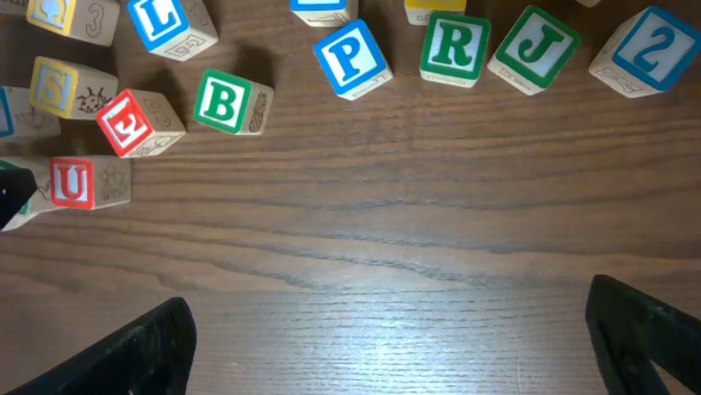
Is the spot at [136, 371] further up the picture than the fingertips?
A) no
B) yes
A
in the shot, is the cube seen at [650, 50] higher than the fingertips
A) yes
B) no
A
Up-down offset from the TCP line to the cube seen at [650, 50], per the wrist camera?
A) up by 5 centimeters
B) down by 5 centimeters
A
